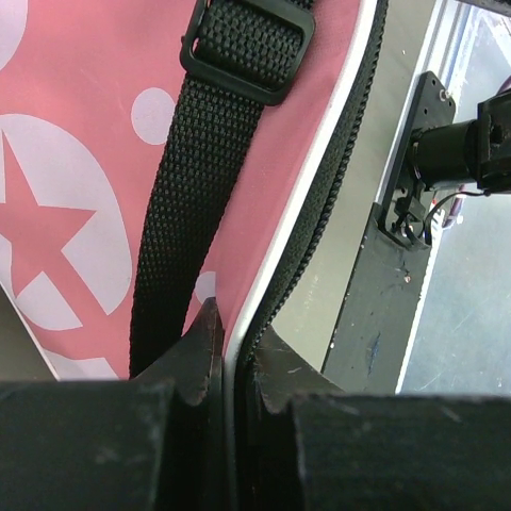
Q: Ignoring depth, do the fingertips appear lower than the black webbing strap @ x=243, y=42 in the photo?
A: yes
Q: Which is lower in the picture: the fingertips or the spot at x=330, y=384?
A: the spot at x=330, y=384
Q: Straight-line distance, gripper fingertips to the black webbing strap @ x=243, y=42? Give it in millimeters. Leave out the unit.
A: 91
